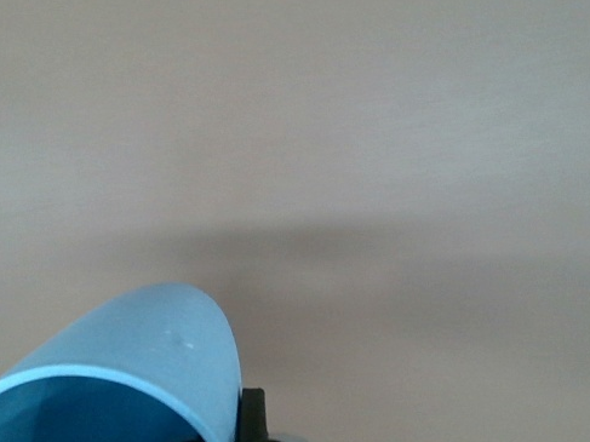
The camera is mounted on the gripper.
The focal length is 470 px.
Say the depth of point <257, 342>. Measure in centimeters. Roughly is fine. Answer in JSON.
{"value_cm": 36}
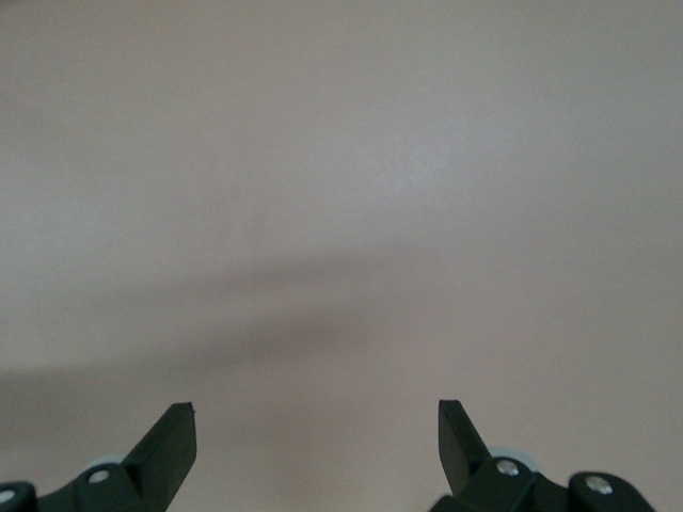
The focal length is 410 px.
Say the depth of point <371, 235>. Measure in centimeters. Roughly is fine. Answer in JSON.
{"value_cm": 56}
